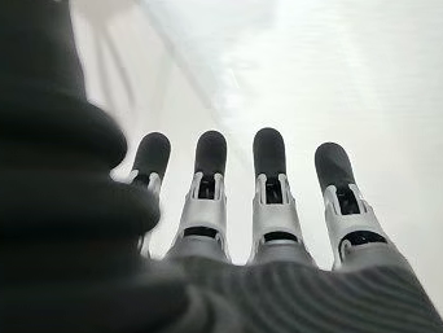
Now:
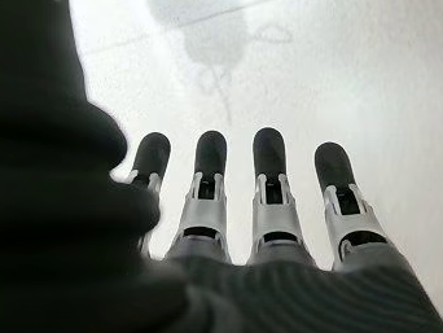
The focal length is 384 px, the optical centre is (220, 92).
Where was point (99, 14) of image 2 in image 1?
out of view
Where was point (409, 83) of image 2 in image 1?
out of view
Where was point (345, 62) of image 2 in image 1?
out of view
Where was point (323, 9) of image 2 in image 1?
out of view
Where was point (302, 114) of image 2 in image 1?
out of view
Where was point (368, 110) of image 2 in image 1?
out of view
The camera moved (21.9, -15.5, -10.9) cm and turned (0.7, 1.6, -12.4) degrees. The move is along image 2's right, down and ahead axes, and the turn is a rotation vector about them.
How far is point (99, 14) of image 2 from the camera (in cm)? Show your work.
Same point in image 1: out of view, so can't triangulate
Depth by eye ≈ 60.7 cm
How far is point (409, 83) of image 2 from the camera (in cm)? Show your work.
Same point in image 1: out of view, so can't triangulate
Depth by eye ≈ 65.7 cm
